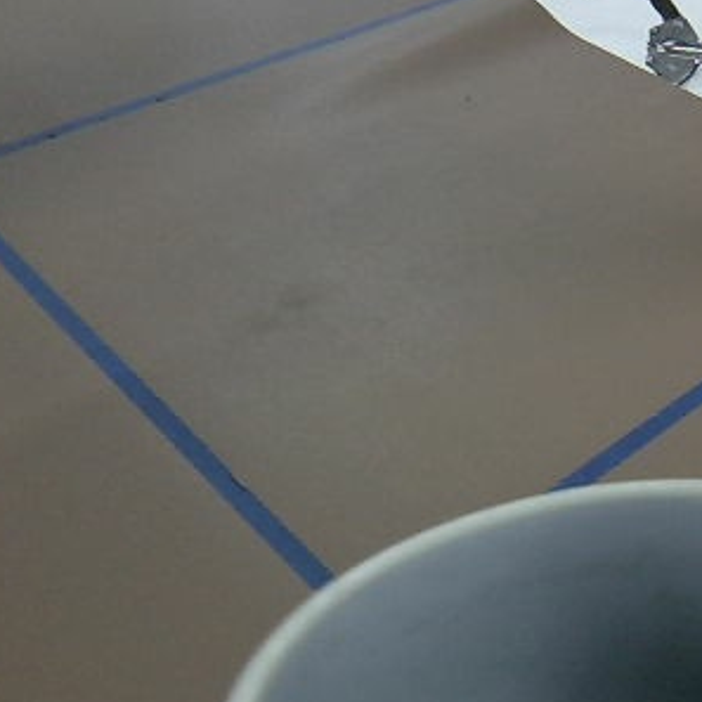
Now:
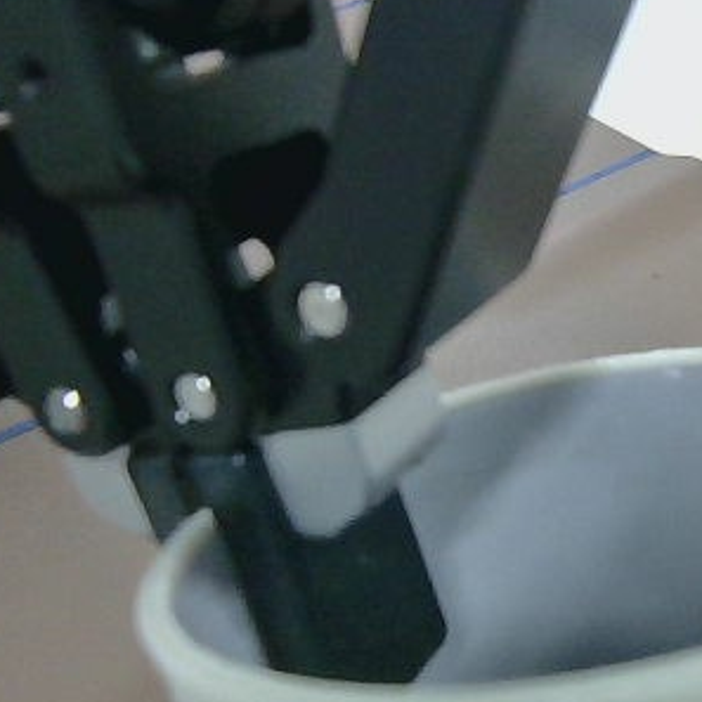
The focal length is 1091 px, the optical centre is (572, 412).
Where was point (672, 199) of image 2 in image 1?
[494, 32]
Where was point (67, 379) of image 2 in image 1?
out of view
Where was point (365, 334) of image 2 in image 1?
out of view
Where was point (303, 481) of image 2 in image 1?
out of view
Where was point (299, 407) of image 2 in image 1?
out of view
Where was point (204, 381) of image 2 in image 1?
out of view
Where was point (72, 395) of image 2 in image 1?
out of view
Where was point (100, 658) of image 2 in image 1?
out of view
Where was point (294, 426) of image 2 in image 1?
out of view
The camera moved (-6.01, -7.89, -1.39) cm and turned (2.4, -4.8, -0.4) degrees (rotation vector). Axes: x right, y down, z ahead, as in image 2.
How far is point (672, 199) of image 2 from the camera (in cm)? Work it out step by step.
In image 1: (494, 32)
Lens distortion: small
Without the rotation = (494, 32) rotated by (-2.4, 4.8, 0.4) degrees = (588, 83)
Disparity in y = 83 - 199 = -116 px
Pixels from centre = 83 - 412 = -329 px
Depth = (focal length * move down - pixels from centre * move ahead) / disparity = (1091 * (-7.89) - (-329) * (-1.39)) / (-116) = (-8607.99 - 457.31) / (-116) = -9065.3 / (-116) = 78.1 cm
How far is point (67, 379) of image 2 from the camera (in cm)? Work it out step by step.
In image 1: out of view, so can't triangulate
Depth by eye ~ 12.3 cm
